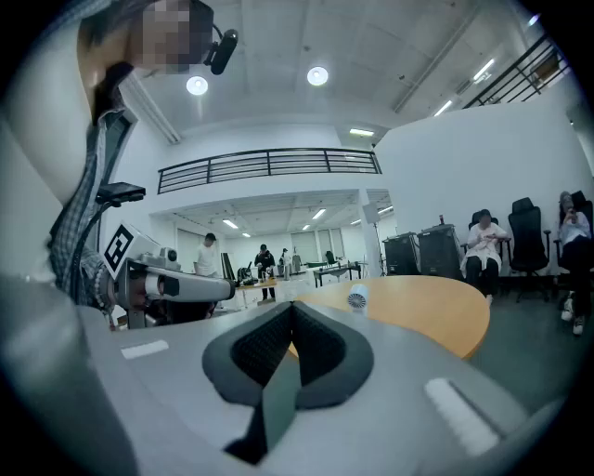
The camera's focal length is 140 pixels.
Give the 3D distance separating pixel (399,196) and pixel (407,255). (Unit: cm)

133 cm

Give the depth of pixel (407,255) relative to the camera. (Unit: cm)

202 cm

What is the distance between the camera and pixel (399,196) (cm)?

256 cm

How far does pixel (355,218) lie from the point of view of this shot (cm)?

549 cm

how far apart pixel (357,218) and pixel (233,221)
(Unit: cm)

466 cm

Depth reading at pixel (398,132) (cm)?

214 cm

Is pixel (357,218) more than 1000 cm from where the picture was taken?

no

